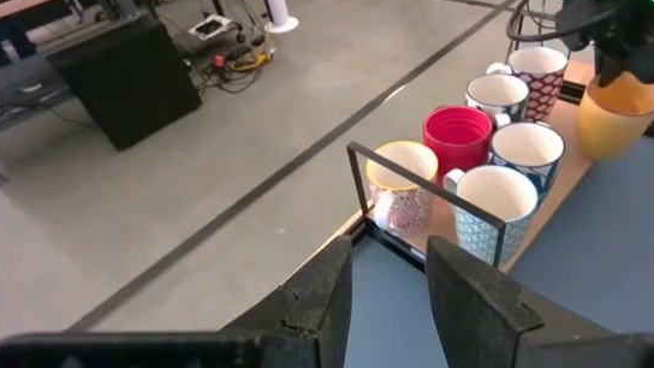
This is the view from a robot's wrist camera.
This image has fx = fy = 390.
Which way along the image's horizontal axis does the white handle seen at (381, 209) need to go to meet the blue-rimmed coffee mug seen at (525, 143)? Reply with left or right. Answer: right
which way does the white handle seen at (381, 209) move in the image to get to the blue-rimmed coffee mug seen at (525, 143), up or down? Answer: up
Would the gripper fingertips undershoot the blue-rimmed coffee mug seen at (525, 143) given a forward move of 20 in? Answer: nope
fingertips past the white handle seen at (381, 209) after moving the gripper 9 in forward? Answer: nope
